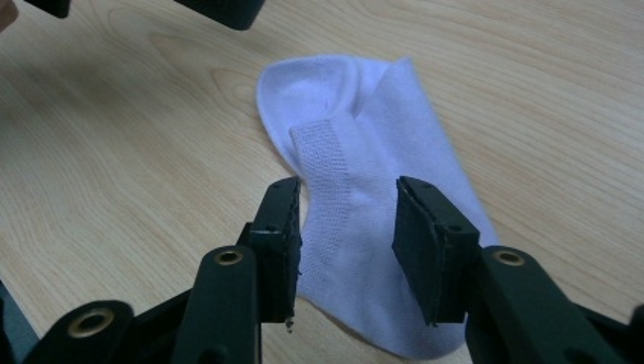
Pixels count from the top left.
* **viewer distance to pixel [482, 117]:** 158 mm.
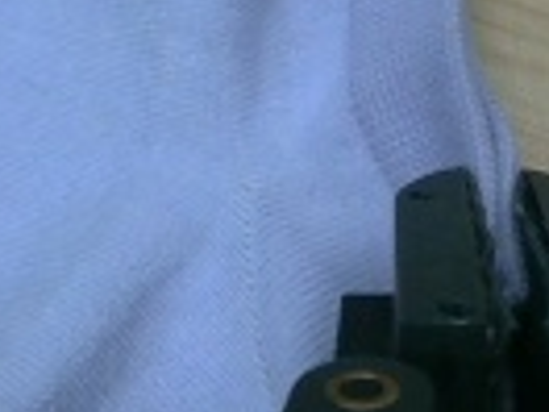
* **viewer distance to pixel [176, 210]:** 99 mm.
